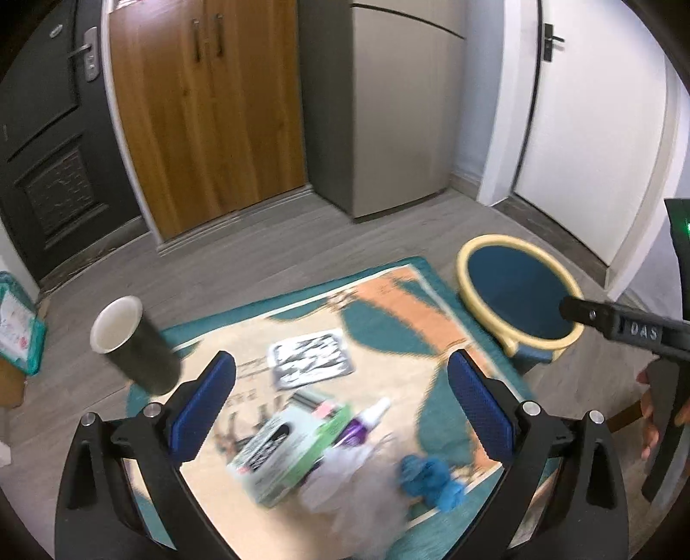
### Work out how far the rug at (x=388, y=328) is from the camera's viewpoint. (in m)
I'd estimate 0.353 m.

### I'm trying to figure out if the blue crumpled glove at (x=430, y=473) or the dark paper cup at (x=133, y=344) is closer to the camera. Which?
The blue crumpled glove, I think.

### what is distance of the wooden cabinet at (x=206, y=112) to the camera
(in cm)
It's about 60.2 cm away.

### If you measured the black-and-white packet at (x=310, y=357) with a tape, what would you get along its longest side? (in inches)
Looks like 4.1 in.

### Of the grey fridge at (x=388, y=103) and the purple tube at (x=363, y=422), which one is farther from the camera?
The grey fridge is the farther one.

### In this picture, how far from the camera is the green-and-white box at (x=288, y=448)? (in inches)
8.2 in or so.

